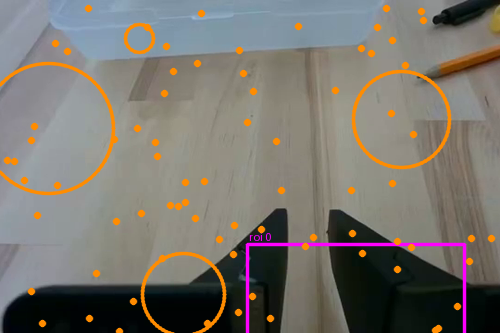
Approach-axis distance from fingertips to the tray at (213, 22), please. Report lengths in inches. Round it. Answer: ~5 inches
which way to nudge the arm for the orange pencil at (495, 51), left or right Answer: right
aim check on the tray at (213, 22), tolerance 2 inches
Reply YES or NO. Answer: NO
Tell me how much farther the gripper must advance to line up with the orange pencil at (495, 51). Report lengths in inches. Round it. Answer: ~5 inches
